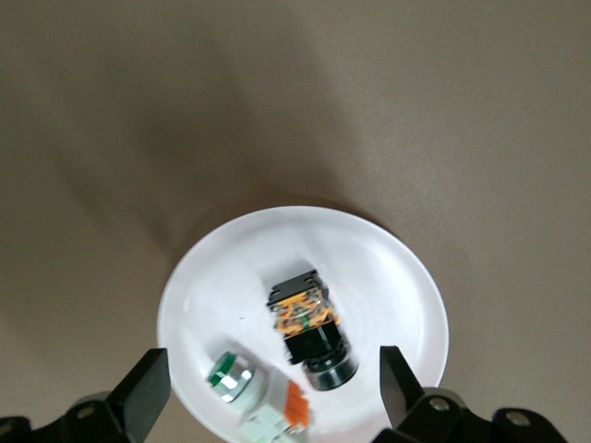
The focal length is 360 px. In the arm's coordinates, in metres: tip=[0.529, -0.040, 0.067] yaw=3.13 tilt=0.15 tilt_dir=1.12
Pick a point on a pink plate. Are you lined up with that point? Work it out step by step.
Pink plate: at (231, 267)
Where the gripper would land: (283, 307)
Error right in the picture: about -0.034 m
Error up in the picture: about 0.015 m
Picture right, in the arm's axes = (cos(yaw), sin(yaw)) = (cos(3.13), sin(3.13)) = (-1.000, 0.012)
Picture up, in the arm's axes = (-sin(yaw), cos(yaw)) = (-0.012, -1.000)
Move = error right * picture right + error up * picture up = -0.034 * (-1.000, 0.012) + 0.015 * (-0.012, -1.000) = (0.034, -0.015) m
Target = tip + move = (0.529, -0.040) + (0.034, -0.015) = (0.563, -0.055) m
Distance to move = sqrt(0.034^2 + (-0.015)^2) = 0.037 m
Lined up (within 0.02 m)? 0.037 >= 0.02, so no
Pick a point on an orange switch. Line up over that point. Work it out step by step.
Orange switch: at (309, 325)
Where the gripper would land: (283, 307)
Error right in the picture: about 0.016 m
Error up in the picture: about -0.011 m
Picture right, in the arm's axes = (cos(yaw), sin(yaw)) = (cos(3.13), sin(3.13)) = (-1.000, 0.012)
Picture up, in the arm's axes = (-sin(yaw), cos(yaw)) = (-0.012, -1.000)
Move = error right * picture right + error up * picture up = 0.016 * (-1.000, 0.012) + (-0.011) * (-0.012, -1.000) = (-0.016, 0.011) m
Target = tip + move = (0.529, -0.040) + (-0.016, 0.011) = (0.513, -0.029) m
Distance to move = sqrt((-0.016)^2 + 0.011^2) = 0.019 m
Lined up before the move (within 0.02 m)? 0.019 < 0.02, so yes
